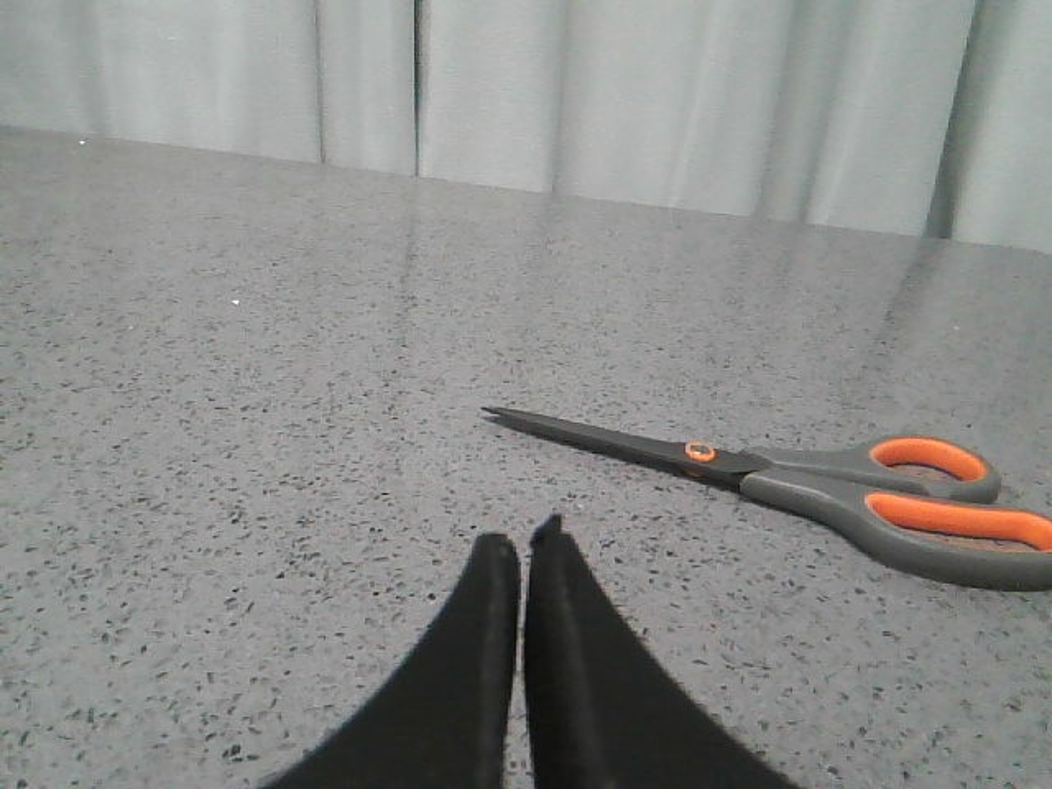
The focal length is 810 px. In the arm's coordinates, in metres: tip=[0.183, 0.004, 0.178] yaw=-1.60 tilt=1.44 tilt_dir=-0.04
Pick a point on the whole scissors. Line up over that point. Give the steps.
Whole scissors: at (788, 487)
Where the gripper would land: below the image
Offset right in the image ≈ 0.098 m
Offset up in the image ≈ 0.134 m
Image right, in the arm's axes = (cos(yaw), sin(yaw)) = (cos(-1.60), sin(-1.60)) = (-0.029, -1.000)
Image up, in the arm's axes = (-sin(yaw), cos(yaw)) = (1.000, -0.029)
Move = offset right × image right + offset up × image up = 0.098 × (-0.029, -1.000) + 0.134 × (1.000, -0.029) = (0.131, -0.102) m
Goal = tip + move = (0.183, 0.004) + (0.131, -0.102) = (0.314, -0.098) m
Length of the move = √(0.131² + (-0.102)²) = 0.166 m
Lined up before moving (within 0.02 m)? 0.166 ≥ 0.02, so no
